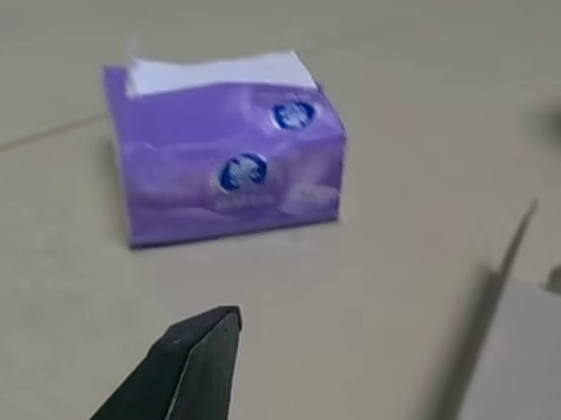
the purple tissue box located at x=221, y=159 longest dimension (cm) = 11.3
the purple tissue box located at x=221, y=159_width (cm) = 7.9
